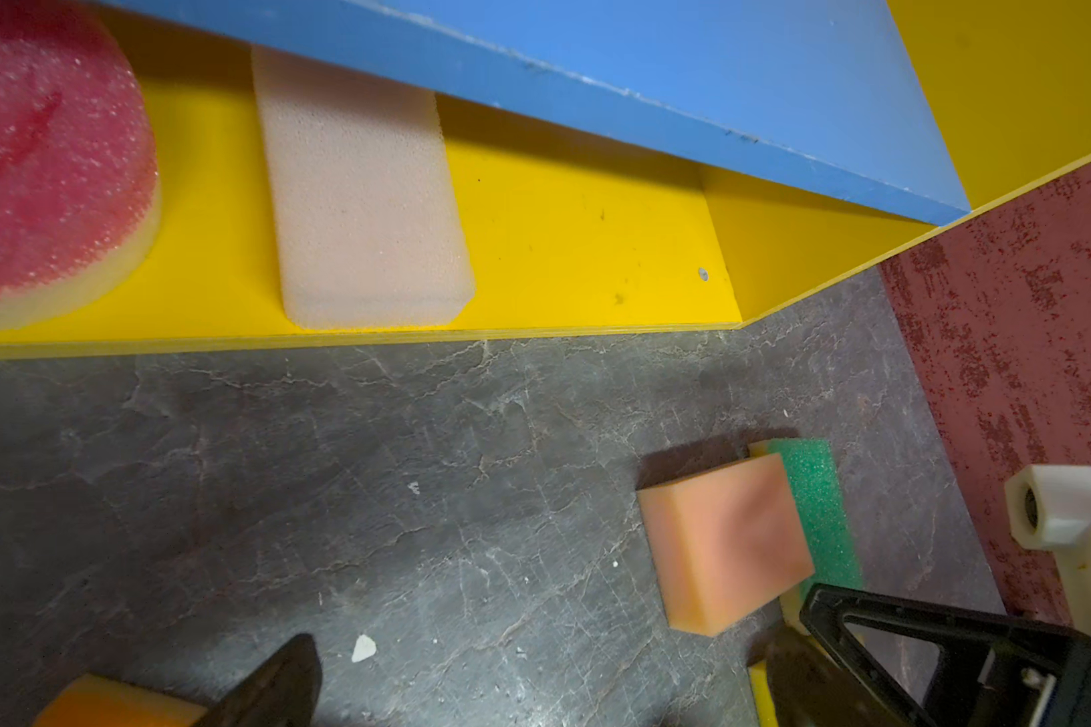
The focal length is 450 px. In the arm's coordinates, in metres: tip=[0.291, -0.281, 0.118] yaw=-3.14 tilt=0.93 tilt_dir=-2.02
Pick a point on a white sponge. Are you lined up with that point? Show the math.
White sponge: pixel (372, 252)
Spot straight below the gripper: (404, 617)
Error right in the picture: about -0.035 m
Error up in the picture: about 0.124 m
Picture right, in the arm's axes = (cos(yaw), sin(yaw)) = (cos(-3.14), sin(-3.14)) = (-1.000, -0.002)
Picture up, in the arm's axes = (-sin(yaw), cos(yaw)) = (0.002, -1.000)
Move = error right * picture right + error up * picture up = -0.035 * (-1.000, -0.002) + 0.124 * (0.002, -1.000) = (0.035, -0.124) m
New position = tip + move = (0.291, -0.281) + (0.035, -0.124) = (0.326, -0.405) m
Length of the move = sqrt(0.035^2 + (-0.124)^2) = 0.129 m
Lined up (within 0.02 m)? 0.129 >= 0.02, so no
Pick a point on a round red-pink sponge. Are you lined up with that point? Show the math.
Round red-pink sponge: pixel (34, 190)
Spot straight below the gripper: (404, 617)
Error right in the picture: about -0.120 m
Error up in the picture: about 0.105 m
Picture right, in the arm's axes = (cos(yaw), sin(yaw)) = (cos(-3.14), sin(-3.14)) = (-1.000, -0.002)
Picture up, in the arm's axes = (-sin(yaw), cos(yaw)) = (0.002, -1.000)
Move = error right * picture right + error up * picture up = -0.120 * (-1.000, -0.002) + 0.105 * (0.002, -1.000) = (0.120, -0.105) m
New position = tip + move = (0.291, -0.281) + (0.120, -0.105) = (0.411, -0.386) m
Length of the move = sqrt(0.120^2 + (-0.105)^2) = 0.159 m
Lined up (within 0.02 m)? 0.159 >= 0.02, so no
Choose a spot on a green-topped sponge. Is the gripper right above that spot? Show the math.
Green-topped sponge: pixel (805, 455)
Spot straight below the gripper: (404, 617)
Error right in the picture: about 0.264 m
Error up in the picture: about 0.087 m
Picture right, in the arm's axes = (cos(yaw), sin(yaw)) = (cos(-3.14), sin(-3.14)) = (-1.000, -0.002)
Picture up, in the arm's axes = (-sin(yaw), cos(yaw)) = (0.002, -1.000)
Move = error right * picture right + error up * picture up = 0.264 * (-1.000, -0.002) + 0.087 * (0.002, -1.000) = (-0.264, -0.088) m
New position = tip + move = (0.291, -0.281) + (-0.264, -0.088) = (0.027, -0.369) m
Length of the move = sqrt((-0.264)^2 + (-0.088)^2) = 0.278 m
Lined up (within 0.02 m)? 0.278 >= 0.02, so no
